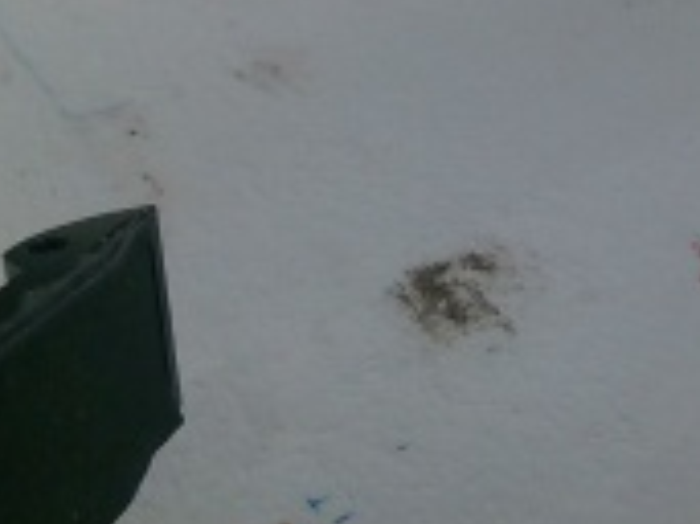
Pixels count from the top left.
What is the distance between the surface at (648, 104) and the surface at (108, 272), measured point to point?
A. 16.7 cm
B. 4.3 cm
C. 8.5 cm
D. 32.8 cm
A.
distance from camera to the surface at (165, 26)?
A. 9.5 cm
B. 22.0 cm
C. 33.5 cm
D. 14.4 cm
B.
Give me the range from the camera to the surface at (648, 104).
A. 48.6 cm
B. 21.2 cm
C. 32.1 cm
B.
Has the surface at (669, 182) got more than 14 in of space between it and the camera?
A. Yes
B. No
B.
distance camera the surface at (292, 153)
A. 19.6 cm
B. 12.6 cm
A.
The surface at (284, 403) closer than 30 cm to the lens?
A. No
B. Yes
B.
